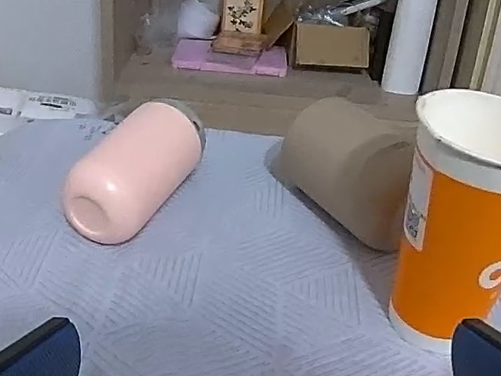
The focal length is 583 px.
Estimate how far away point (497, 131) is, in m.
0.305
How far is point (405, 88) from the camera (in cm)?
86.4
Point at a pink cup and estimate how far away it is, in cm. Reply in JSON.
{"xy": [131, 183], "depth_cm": 35.9}
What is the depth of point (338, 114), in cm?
40.7
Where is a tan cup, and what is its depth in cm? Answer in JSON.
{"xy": [346, 177], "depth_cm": 38.1}
